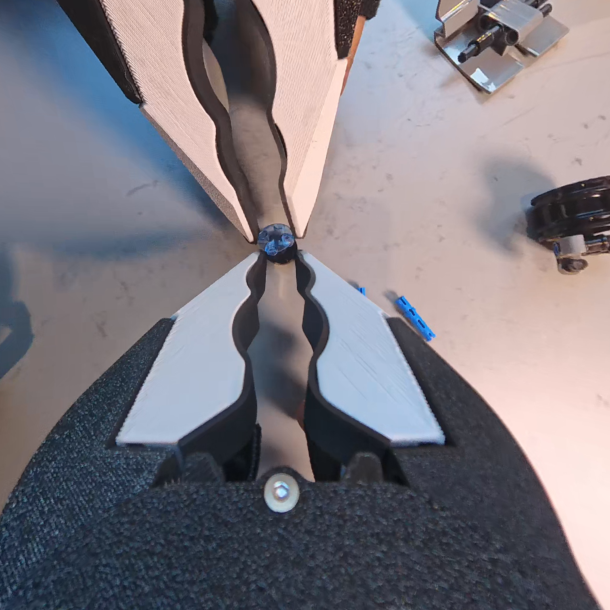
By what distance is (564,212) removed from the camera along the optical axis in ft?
0.470

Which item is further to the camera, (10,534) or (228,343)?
(228,343)

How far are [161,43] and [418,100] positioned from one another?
128 mm

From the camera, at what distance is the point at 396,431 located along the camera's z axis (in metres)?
0.068

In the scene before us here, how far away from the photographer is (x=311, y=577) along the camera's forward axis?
0.045m

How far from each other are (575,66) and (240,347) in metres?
0.224

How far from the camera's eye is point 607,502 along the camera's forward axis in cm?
16.2

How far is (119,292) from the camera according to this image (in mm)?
148

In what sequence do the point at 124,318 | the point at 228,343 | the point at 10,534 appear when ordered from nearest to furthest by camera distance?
the point at 10,534, the point at 228,343, the point at 124,318

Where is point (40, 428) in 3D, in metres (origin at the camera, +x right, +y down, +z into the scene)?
(-0.124, 0.056, 0.144)

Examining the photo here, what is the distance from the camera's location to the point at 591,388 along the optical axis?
163 millimetres

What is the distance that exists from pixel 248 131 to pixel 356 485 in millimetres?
159

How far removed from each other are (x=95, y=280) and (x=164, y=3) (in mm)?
116

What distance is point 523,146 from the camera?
6.50 inches

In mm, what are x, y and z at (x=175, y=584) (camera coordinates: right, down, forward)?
(-17, 37, 44)

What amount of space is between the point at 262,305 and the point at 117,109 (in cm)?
12.5

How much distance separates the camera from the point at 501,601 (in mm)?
45

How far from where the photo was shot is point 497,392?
6.30 inches

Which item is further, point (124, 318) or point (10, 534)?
point (124, 318)

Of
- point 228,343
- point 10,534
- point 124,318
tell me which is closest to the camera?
point 10,534

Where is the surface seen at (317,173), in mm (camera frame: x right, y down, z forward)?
(4, -50, 118)

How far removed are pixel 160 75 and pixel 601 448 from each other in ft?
0.782
